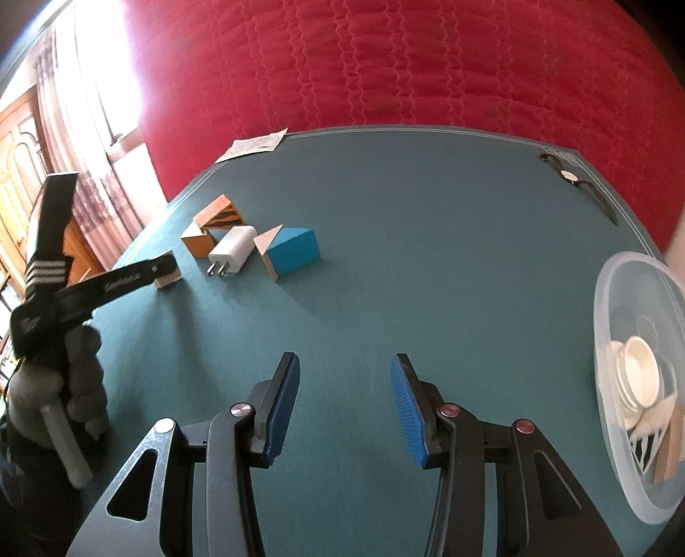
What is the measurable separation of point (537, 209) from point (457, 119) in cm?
30.4

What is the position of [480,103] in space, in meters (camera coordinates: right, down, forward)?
(0.263, -0.358, 0.359)

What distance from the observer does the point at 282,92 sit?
0.45 metres

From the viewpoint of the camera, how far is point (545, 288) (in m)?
0.16

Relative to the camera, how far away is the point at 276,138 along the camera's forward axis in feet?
1.55

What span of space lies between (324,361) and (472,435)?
0.11 metres

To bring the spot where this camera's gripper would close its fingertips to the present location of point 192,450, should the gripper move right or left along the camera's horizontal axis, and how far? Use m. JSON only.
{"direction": "left", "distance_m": 0.048}

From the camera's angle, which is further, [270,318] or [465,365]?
[270,318]

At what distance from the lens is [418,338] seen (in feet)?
0.52

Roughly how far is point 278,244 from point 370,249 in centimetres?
7.5

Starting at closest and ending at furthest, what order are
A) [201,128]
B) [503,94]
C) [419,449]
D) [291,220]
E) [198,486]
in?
1. [419,449]
2. [198,486]
3. [291,220]
4. [503,94]
5. [201,128]

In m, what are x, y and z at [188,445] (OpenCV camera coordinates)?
(-0.049, 0.048, 0.062)

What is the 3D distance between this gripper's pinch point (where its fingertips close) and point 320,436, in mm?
44

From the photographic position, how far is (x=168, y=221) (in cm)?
33.9

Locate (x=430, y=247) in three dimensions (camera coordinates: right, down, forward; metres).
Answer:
(0.072, -0.037, 0.208)

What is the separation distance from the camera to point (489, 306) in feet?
0.53

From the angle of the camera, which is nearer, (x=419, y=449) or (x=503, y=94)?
(x=419, y=449)

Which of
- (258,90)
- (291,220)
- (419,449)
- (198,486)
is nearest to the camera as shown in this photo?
(419,449)

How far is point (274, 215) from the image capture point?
0.28 m

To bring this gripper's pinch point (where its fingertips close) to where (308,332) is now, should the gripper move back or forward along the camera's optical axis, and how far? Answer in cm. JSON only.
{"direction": "forward", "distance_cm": 4.4}

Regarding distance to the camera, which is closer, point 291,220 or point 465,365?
point 465,365

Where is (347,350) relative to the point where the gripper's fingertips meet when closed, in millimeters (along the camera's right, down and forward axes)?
(1, 0, 31)

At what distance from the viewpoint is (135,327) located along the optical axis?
0.20 metres

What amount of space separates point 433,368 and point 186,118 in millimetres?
817

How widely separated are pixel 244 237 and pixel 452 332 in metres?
0.19

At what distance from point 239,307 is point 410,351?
0.434ft

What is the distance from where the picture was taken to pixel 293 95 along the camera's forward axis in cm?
44.6
